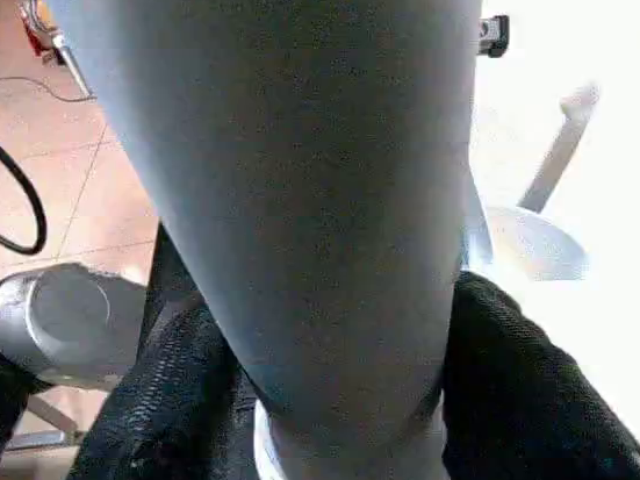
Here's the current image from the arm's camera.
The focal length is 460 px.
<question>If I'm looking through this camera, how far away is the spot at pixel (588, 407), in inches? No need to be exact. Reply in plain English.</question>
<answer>The depth of the spot at pixel (588, 407) is 3 in.</answer>
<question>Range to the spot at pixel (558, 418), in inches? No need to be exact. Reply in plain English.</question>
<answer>The spot at pixel (558, 418) has a depth from the camera of 3 in.</answer>
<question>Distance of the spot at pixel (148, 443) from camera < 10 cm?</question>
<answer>yes</answer>
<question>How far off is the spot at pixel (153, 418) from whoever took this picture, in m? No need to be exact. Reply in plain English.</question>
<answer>The range from the camera to the spot at pixel (153, 418) is 0.07 m.</answer>
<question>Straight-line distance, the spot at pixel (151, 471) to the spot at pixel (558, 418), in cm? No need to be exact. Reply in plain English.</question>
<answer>Measured in 3D, the distance from the spot at pixel (151, 471) to the spot at pixel (558, 418) is 6 cm.</answer>
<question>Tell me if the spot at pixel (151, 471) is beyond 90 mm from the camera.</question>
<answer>no</answer>
